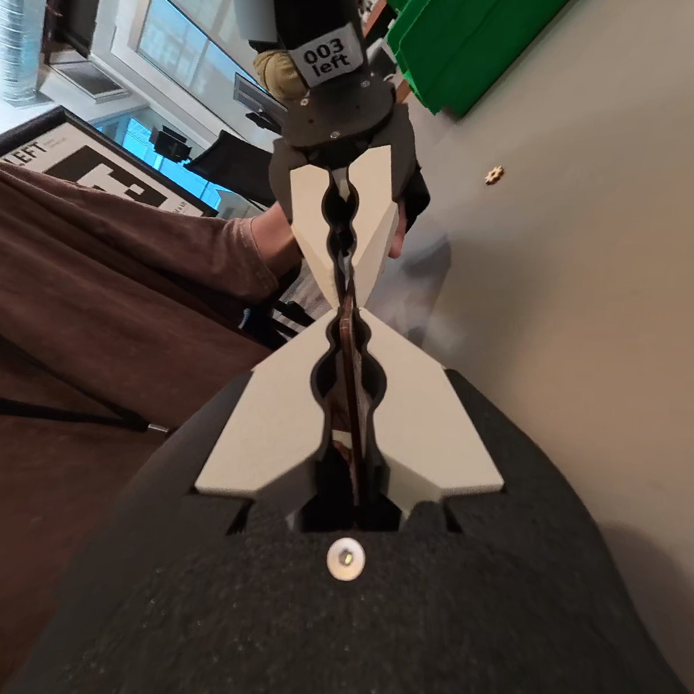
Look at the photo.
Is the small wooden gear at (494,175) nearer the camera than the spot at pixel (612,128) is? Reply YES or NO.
NO
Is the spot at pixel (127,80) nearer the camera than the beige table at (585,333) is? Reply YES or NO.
NO
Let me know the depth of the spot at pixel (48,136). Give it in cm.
55.9 centimetres
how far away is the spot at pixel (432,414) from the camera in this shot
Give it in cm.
8.0 centimetres
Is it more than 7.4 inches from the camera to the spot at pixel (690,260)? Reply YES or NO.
NO
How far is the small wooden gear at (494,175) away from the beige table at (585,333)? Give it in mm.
173 millimetres
